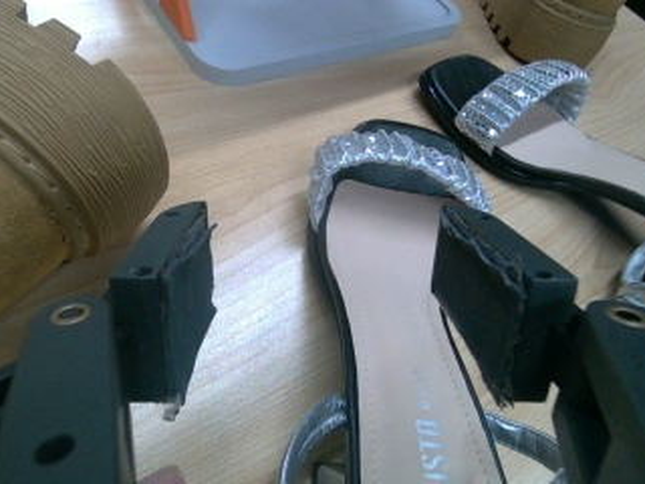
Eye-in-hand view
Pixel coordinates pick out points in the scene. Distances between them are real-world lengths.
distance from the point at (224, 146) to the point at (377, 313) is roughly 12.8 cm
distance from the point at (561, 117) to the point at (398, 251) is roughly 19.4 cm
distance from the point at (371, 452) to the point at (206, 63) is roughly 22.5 cm
The range from the camera to the point at (371, 452) is 13.3 cm.
Looking at the point at (398, 251) and the point at (377, 313), what sits nearer the lens is the point at (377, 313).
As for the point at (224, 146) and the point at (561, 117), the farther away is the point at (561, 117).
Ranking the point at (408, 448) and the point at (206, 63) by depth, the farther comes out as the point at (206, 63).
